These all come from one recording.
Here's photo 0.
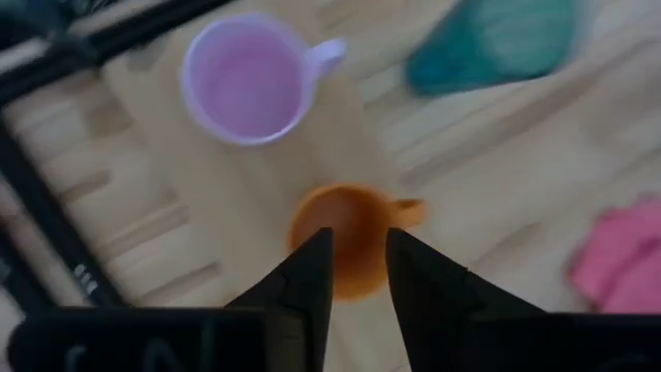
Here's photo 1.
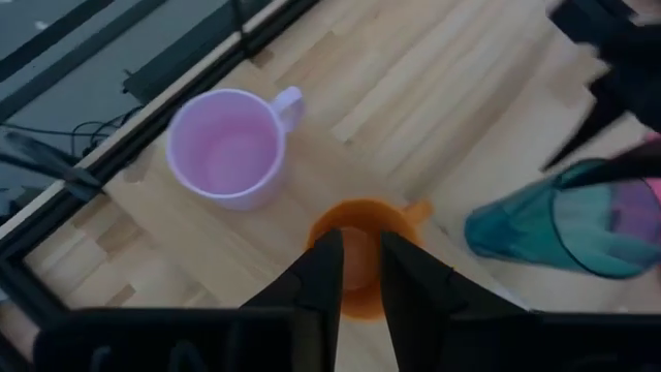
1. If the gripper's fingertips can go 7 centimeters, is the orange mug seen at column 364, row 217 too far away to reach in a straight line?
Yes.
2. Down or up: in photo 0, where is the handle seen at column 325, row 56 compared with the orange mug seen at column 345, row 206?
Up.
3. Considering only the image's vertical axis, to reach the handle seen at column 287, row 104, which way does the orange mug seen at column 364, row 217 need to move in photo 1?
Up.
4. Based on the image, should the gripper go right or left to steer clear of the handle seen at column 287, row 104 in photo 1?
Right.
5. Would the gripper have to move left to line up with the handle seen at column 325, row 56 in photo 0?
Yes.
